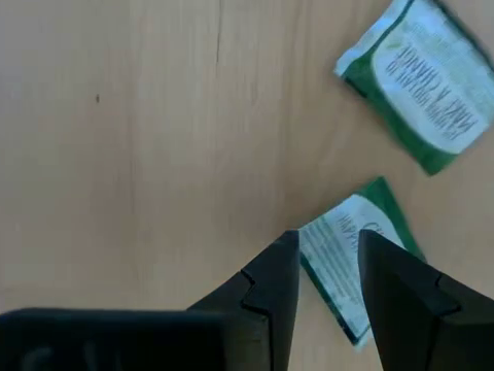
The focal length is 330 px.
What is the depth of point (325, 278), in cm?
11.8
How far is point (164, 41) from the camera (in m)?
0.105
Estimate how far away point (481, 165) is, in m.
0.117
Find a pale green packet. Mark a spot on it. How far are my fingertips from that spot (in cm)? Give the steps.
Where the fingertips would meet: at (318, 247), depth ≈ 11.0 cm
Pale green packet: at (416, 66), depth ≈ 10.7 cm
Ahead = object depth - fingertip depth = 10.7 - 11.0 = -0.3 cm
Right of the fingertips ≈ 3.1 cm
Down from the fingertips ≈ -5.9 cm
Total distance = √(ahead² + right² + down²) = √((-0.3)² + 3.1² + (-5.9)²) = 6.7 cm
